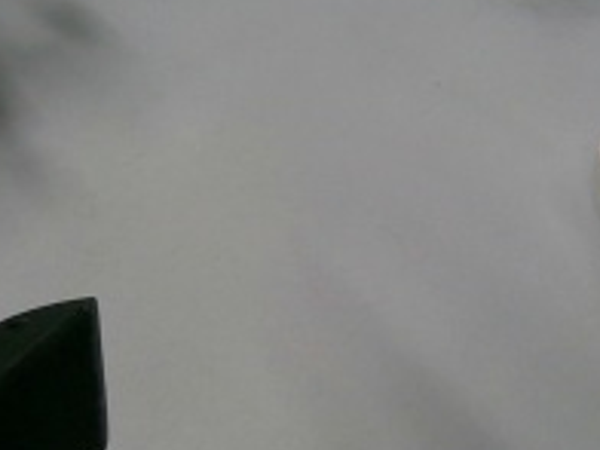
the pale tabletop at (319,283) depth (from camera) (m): 0.260
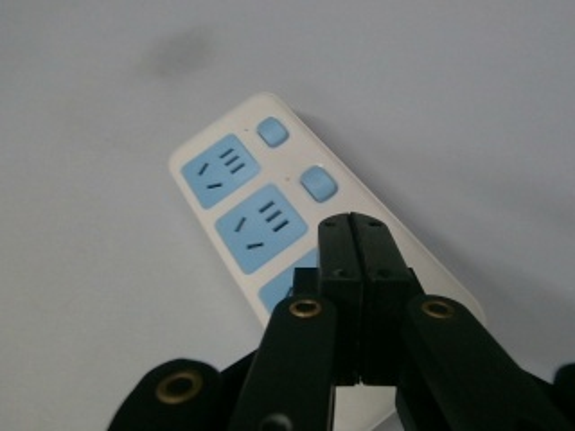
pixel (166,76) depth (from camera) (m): 0.293
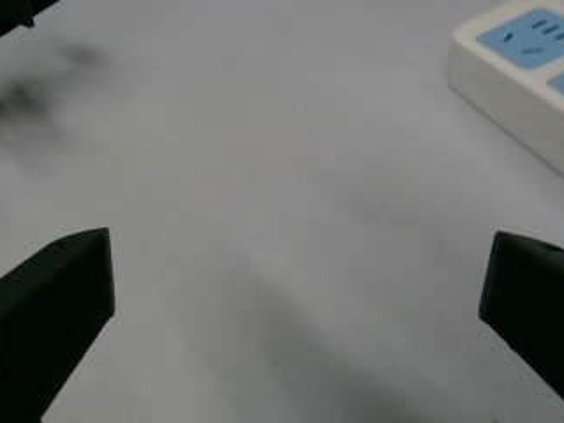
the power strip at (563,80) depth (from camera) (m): 0.153
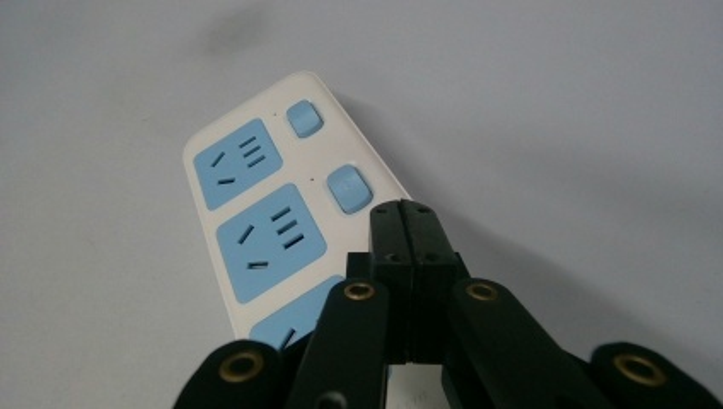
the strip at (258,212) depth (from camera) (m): 0.134
